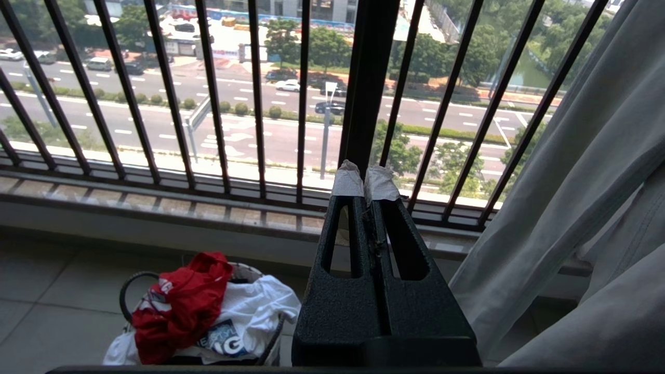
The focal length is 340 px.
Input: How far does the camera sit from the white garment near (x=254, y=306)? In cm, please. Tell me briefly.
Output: The estimated depth of the white garment near (x=254, y=306) from the camera is 85.1 cm.
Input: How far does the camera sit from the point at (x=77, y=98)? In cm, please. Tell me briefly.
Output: The estimated depth of the point at (x=77, y=98) from the camera is 104.1 cm.
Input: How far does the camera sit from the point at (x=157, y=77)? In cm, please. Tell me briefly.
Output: The estimated depth of the point at (x=157, y=77) from the camera is 95.8 cm.
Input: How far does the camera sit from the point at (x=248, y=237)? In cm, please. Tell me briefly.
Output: The estimated depth of the point at (x=248, y=237) from the camera is 119.1 cm.
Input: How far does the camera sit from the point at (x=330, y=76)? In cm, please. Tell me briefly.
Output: The estimated depth of the point at (x=330, y=76) from the camera is 92.6 cm.
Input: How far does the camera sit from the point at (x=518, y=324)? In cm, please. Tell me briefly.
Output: The estimated depth of the point at (x=518, y=324) from the camera is 124.1 cm.
